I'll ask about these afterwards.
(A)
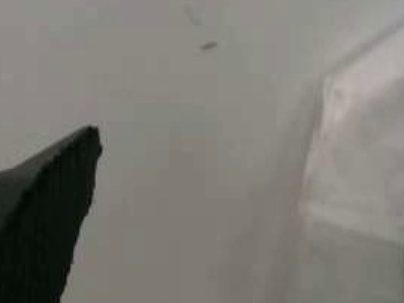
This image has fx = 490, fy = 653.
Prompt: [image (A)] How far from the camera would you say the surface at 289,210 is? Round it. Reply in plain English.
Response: From the lens, the surface at 289,210 is about 15 in away.

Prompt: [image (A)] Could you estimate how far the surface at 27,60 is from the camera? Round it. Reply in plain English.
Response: In camera coordinates, the surface at 27,60 has a depth of 14 in.

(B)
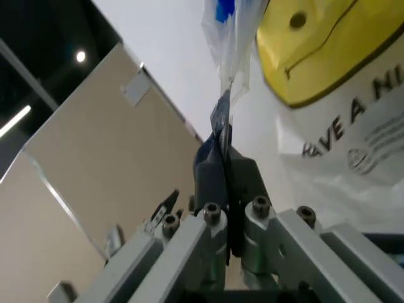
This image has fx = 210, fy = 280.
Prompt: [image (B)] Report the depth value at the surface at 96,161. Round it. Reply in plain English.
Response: The picture puts the surface at 96,161 at a depth of 84 in.

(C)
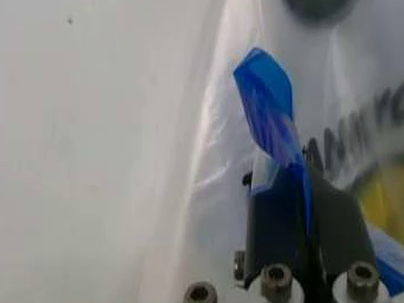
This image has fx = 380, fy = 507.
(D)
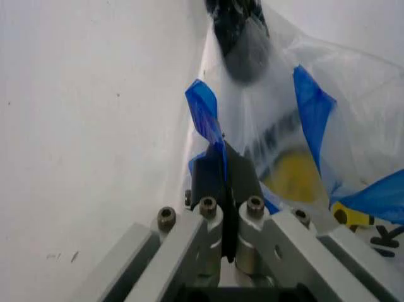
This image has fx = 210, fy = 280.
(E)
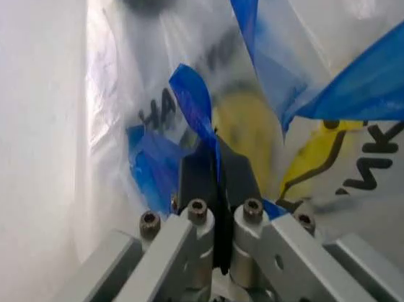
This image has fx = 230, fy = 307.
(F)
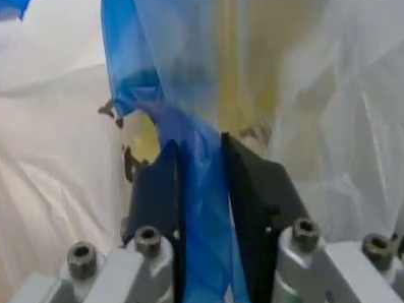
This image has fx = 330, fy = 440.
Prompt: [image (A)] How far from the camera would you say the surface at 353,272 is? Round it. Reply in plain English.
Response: The distance between the lens and the surface at 353,272 is 13 in.

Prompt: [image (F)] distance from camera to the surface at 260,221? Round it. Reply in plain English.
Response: In camera coordinates, the surface at 260,221 has a depth of 4 in.

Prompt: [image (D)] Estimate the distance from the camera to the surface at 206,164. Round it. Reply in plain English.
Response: Seen from the camera, the surface at 206,164 lies at a depth of 5 in.

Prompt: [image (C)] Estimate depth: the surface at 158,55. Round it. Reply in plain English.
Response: Relative to the camera, the surface at 158,55 sits at a depth of 9 in.

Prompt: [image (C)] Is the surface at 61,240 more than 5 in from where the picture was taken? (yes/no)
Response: Yes

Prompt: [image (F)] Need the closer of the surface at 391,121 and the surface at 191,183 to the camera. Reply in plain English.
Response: Checking the surface at 391,121 against the surface at 191,183, the one with less depth is the surface at 191,183.

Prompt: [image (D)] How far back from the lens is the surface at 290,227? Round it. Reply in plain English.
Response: The picture puts the surface at 290,227 at a depth of 3 in.

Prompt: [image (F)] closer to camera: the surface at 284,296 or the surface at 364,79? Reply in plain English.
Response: Between the surface at 364,79 and the surface at 284,296, the nearer to the camera turns out to be the surface at 284,296.

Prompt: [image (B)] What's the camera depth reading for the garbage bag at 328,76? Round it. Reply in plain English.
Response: The distance between the camera and the garbage bag at 328,76 comes out to 13 in.

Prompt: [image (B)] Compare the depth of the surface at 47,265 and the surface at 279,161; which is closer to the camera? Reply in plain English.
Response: Weighing the surface at 47,265 against the surface at 279,161 for camera distance, the nearer is the surface at 279,161.

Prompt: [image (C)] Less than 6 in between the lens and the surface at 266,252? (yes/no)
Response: Yes

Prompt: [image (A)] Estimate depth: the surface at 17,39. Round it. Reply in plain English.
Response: The z-distance from the camera to the surface at 17,39 is 14 in.

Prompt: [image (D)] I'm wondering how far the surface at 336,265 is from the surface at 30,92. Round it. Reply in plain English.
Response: The Euclidean distance from the surface at 30,92 to the surface at 336,265 measures 9 in.

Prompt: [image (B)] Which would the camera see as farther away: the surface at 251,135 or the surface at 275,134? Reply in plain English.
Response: Seen from the camera, of the surface at 251,135 and the surface at 275,134 the further one is the surface at 251,135.

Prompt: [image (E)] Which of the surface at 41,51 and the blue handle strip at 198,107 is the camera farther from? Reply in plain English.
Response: Comparing the surface at 41,51 with the blue handle strip at 198,107, the object at greater depth is the surface at 41,51.

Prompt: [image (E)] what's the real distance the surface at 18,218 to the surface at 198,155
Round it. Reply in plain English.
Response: The surface at 18,218 and the surface at 198,155 are 7 in apart.

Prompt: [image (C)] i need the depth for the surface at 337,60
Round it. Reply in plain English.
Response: The distance between the camera and the surface at 337,60 comes out to 9 in.

